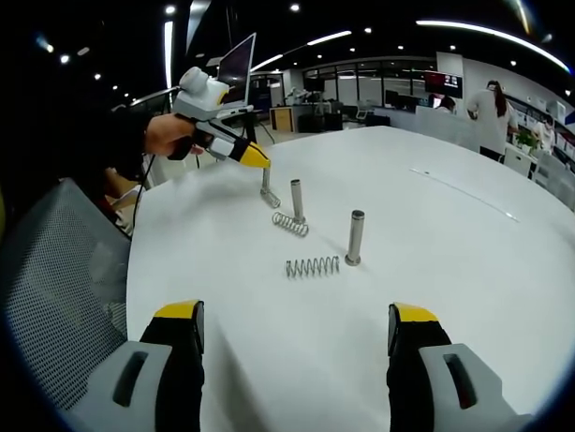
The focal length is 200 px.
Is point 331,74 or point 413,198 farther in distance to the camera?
point 331,74

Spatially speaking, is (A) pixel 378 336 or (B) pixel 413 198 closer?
(A) pixel 378 336

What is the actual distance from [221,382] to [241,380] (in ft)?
0.052

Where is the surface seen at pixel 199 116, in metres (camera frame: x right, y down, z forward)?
(-0.127, -0.142, 0.238)

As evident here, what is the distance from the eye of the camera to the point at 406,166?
40.8 centimetres

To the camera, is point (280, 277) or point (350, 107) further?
point (350, 107)

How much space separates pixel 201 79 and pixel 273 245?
24.9cm

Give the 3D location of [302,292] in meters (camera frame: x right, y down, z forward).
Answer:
(0.014, 0.070, 0.171)

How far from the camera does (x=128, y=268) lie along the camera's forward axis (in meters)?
0.215

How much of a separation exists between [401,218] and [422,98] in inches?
223.28

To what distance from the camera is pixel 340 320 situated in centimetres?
14.1

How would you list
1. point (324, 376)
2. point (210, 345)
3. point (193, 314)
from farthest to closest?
point (210, 345) → point (324, 376) → point (193, 314)

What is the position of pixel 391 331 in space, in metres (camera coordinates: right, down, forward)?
(0.051, 0.057, 0.076)

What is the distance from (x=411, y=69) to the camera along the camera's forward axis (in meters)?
3.552

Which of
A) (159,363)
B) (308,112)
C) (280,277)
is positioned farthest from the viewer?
(308,112)

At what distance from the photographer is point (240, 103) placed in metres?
0.510

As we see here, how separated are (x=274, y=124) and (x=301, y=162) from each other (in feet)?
16.739

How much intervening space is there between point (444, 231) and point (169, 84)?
6.853m

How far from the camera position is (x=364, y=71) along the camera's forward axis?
443.4cm

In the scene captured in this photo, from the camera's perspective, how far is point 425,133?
34.30 inches

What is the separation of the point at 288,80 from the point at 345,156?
6.536 meters

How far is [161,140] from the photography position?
0.802 feet

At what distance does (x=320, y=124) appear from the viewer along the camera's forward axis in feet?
15.081
